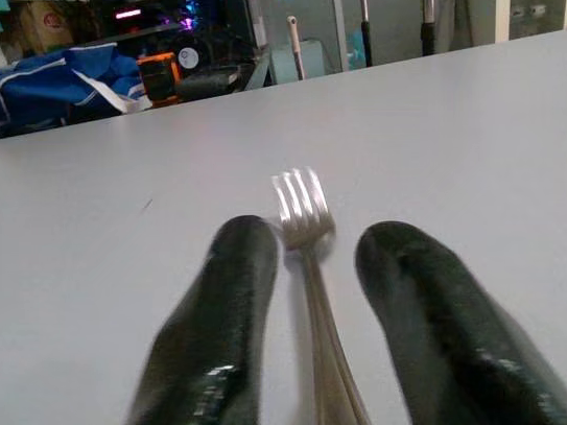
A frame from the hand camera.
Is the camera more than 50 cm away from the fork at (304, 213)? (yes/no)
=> No.
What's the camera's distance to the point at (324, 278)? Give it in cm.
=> It's 17.3 cm away.
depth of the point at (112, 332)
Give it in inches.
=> I'd estimate 6.7 in.
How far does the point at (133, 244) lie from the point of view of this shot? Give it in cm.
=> 24.0 cm, roughly.
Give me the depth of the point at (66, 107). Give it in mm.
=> I'd say 777 mm.
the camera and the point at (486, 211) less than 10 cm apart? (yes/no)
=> No.
